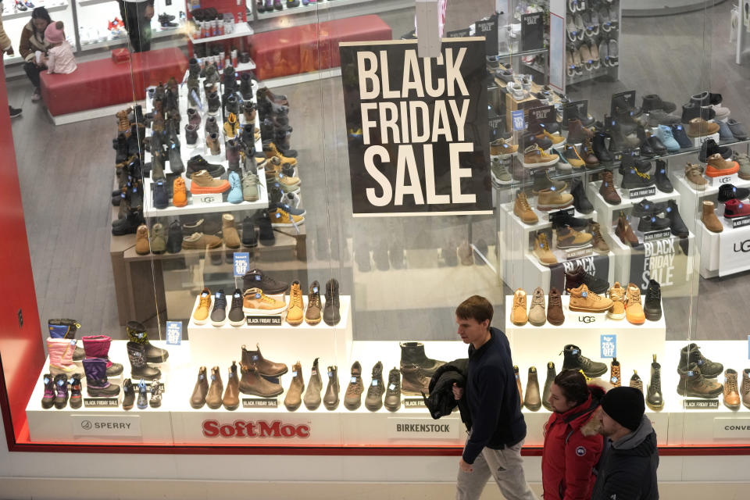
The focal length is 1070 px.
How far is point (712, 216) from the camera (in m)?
6.672
